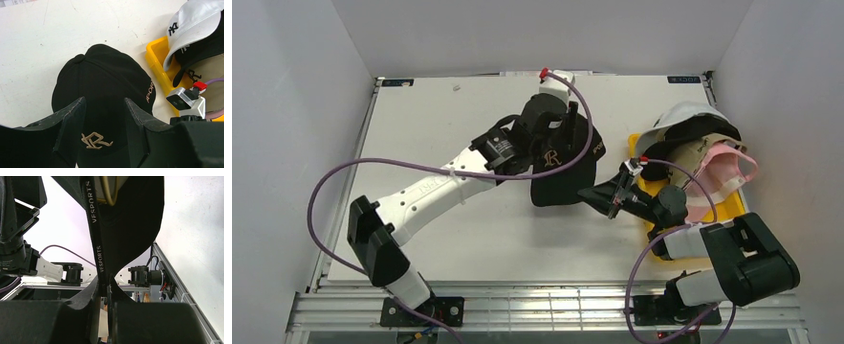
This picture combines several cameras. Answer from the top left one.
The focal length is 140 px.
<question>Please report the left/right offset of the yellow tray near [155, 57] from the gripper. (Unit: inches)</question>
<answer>5.5 inches to the right</answer>
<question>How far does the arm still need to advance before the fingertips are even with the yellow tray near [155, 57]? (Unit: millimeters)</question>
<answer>237 millimeters</answer>
